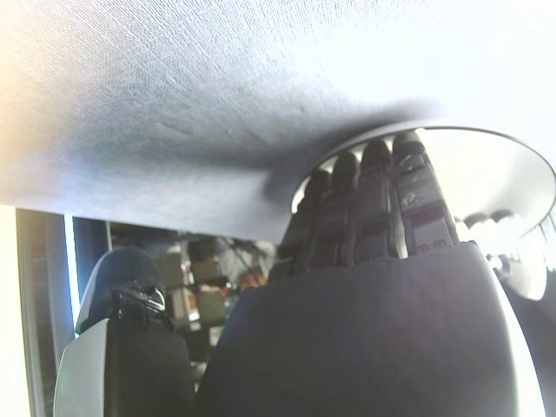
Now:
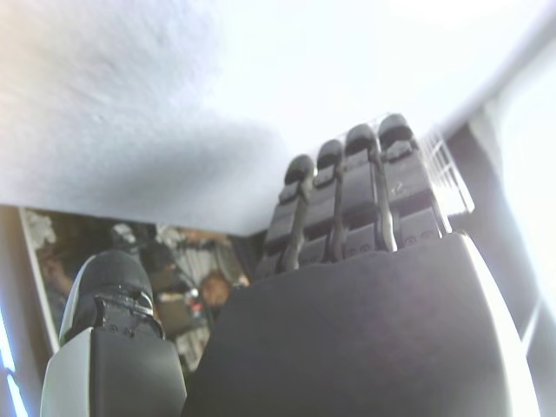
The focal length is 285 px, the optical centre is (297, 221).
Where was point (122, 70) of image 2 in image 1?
[313, 118]
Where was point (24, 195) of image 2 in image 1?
[149, 216]
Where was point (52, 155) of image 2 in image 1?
[194, 187]
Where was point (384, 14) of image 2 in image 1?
out of view
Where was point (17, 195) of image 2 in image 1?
[143, 215]
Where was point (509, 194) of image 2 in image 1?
out of view
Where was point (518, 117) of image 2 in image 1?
out of view
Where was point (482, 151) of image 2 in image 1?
out of view
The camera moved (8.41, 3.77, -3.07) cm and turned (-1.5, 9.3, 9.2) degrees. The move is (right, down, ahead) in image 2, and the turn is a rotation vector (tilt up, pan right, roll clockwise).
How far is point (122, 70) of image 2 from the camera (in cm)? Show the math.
Match in image 1: (313, 118)
Lens distortion: small
Without the rotation = (313, 118) rotated by (1.5, -9.3, -9.2) degrees = (249, 111)
Parallax in x = 249 - 122 = 127 px
Pixels from centre = 249 - 297 = -48 px
Depth = (focal length * move right - pixels from centre * move ahead) / parallax = (285 * 8.41 - (-48) * (-3.07)) / 127 = (2396.85 - 147.36) / 127 = 2249.49 / 127 = 17.7 cm
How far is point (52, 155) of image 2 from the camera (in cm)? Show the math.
Match in image 1: (194, 187)
Lens distortion: small
Without the rotation = (194, 187) rotated by (1.5, -9.3, -9.2) degrees = (132, 199)
Parallax in x = 132 - 52 = 80 px
Pixels from centre = 132 - 297 = -165 px
Depth = (focal length * move right - pixels from centre * move ahead) / parallax = (285 * 8.41 - (-165) * (-3.07)) / 80 = (2396.85 - 506.55) / 80 = 1890.3 / 80 = 23.6 cm
